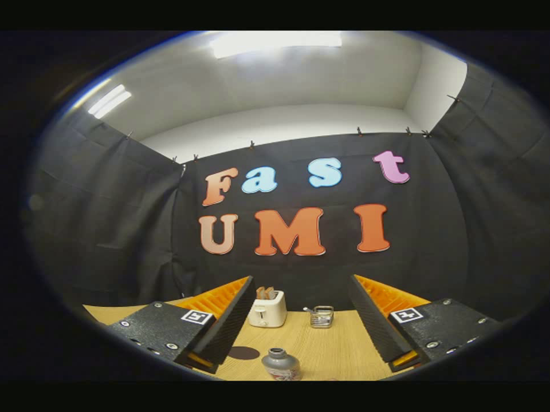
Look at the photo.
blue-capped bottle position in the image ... No blue-capped bottle visible
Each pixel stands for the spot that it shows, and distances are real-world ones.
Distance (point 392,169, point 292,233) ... 26.1 inches
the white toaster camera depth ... 23.7 inches
